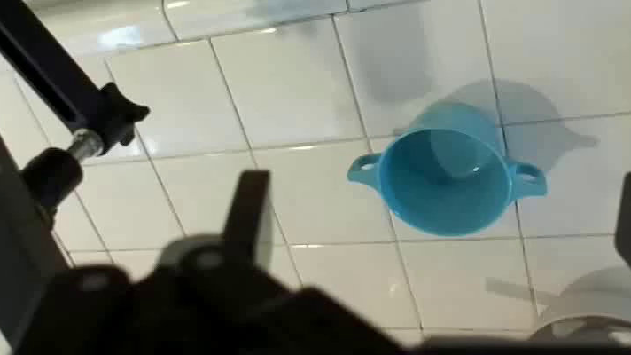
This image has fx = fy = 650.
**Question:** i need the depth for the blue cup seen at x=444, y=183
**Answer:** 0.532 m.

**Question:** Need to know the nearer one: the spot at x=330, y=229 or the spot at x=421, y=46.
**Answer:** The spot at x=421, y=46.

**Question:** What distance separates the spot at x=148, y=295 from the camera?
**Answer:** 0.116 m.

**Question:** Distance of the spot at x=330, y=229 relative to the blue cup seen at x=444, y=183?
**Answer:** 0.123 m.

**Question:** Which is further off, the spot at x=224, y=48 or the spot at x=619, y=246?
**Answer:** The spot at x=224, y=48.

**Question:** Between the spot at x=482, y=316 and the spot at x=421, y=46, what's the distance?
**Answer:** 0.272 m.

